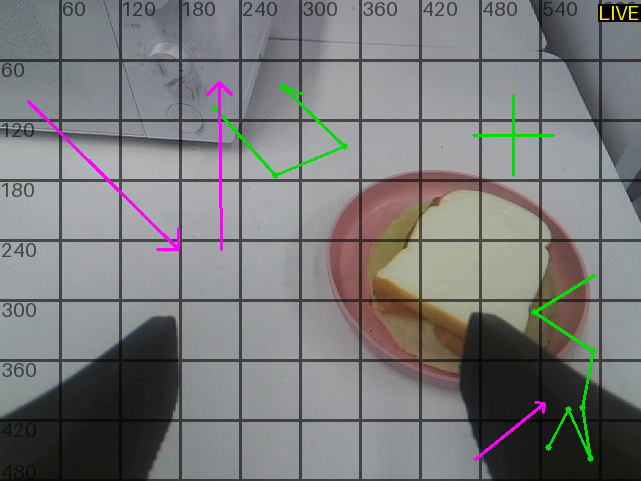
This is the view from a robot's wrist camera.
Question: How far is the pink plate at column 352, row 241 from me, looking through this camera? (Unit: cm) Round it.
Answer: 45 cm.

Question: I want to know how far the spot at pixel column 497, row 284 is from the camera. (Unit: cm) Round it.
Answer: 37 cm.

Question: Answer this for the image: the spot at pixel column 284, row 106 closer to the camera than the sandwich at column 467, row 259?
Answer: No.

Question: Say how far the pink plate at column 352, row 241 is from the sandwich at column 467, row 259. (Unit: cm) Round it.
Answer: 11 cm.

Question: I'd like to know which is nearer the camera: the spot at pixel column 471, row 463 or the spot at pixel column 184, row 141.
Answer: The spot at pixel column 471, row 463.

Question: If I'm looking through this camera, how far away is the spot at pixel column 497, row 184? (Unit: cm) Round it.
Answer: 46 cm.

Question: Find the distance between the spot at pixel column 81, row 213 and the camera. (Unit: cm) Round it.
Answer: 48 cm.

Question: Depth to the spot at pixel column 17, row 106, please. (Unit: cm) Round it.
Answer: 51 cm.

